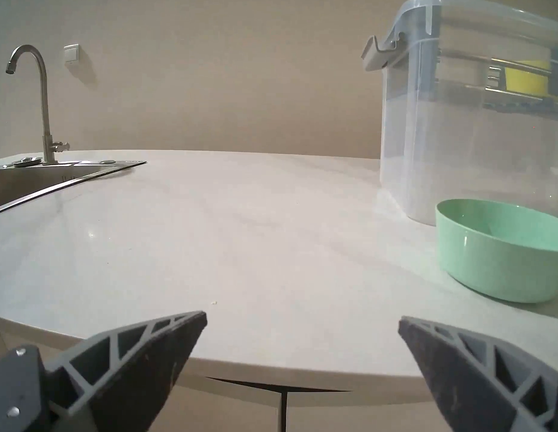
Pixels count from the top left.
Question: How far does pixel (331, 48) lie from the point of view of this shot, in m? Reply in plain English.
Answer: Pixel (331, 48) appears at a camera distance of 1.048 meters.

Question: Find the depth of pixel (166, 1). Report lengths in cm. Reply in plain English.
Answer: In camera coordinates, pixel (166, 1) has a depth of 104.5 centimeters.

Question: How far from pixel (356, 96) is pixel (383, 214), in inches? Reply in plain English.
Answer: Taking depth into account, pixel (383, 214) and pixel (356, 96) are 34.8 inches apart.

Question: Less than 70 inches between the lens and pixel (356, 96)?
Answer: yes

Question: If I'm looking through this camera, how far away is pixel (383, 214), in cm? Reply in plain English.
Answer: The depth of pixel (383, 214) is 35.4 centimeters.

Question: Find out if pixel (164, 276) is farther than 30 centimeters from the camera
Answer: no

